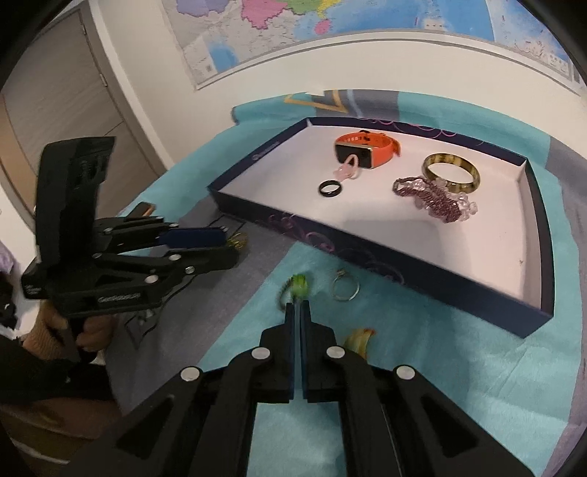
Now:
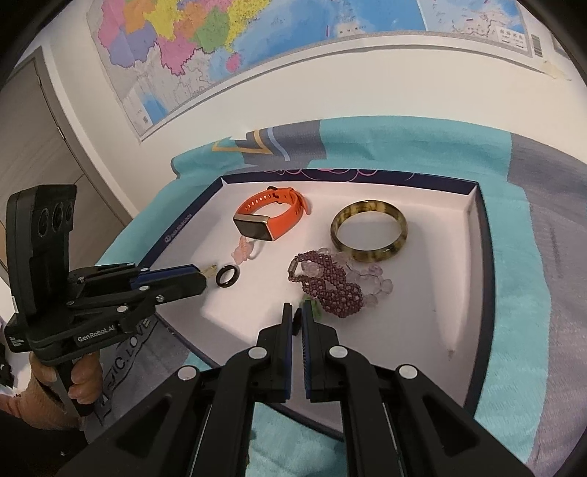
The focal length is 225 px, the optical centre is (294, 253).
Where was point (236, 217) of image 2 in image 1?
[338, 143]
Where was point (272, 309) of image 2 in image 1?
[381, 214]
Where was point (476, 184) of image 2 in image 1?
[526, 159]
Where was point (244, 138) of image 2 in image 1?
[322, 94]
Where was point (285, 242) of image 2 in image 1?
[381, 171]
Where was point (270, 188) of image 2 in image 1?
[362, 131]
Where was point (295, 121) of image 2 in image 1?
[374, 88]
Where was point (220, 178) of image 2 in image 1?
[306, 119]
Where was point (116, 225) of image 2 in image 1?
[149, 173]
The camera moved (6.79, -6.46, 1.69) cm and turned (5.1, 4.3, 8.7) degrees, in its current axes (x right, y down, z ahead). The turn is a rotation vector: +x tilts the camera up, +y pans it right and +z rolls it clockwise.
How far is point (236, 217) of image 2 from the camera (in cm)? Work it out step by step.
In image 1: (338, 143)
Lens distortion: too large to triangulate
Depth by eye ~ 20.4 cm
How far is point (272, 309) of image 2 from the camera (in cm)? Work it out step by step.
In image 1: (381, 214)
Lens distortion: too large to triangulate
Depth by eye ~ 15.7 cm
